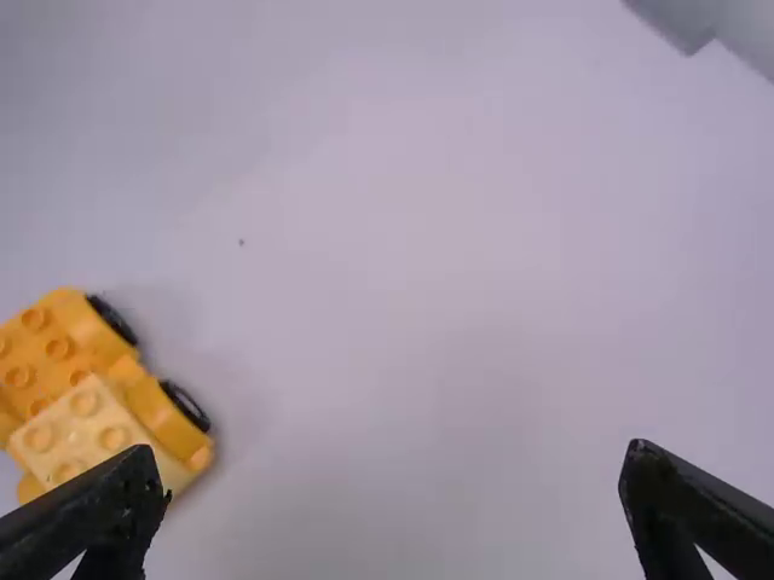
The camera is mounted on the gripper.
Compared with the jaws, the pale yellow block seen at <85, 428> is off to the left.
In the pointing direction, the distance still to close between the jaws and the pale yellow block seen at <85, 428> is 4.9 cm.
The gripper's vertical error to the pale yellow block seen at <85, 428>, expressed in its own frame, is 3.4 cm down.
